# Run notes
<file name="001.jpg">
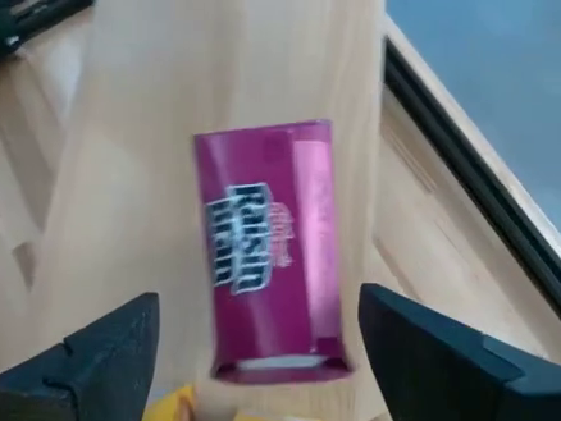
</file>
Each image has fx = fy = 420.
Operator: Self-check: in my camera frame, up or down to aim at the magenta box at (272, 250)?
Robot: Up.
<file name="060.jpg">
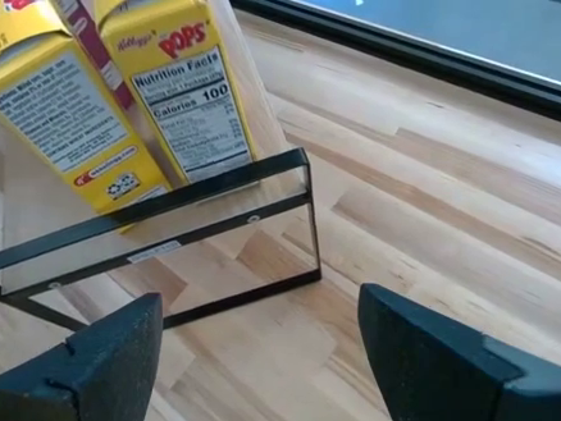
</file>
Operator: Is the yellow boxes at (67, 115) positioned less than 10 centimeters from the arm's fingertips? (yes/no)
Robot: No.
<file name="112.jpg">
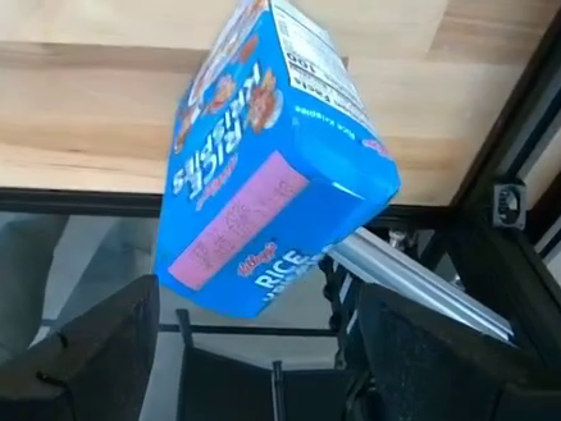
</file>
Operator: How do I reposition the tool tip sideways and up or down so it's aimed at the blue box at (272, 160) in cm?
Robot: 0.2 centimeters to the right, 3.5 centimeters up.
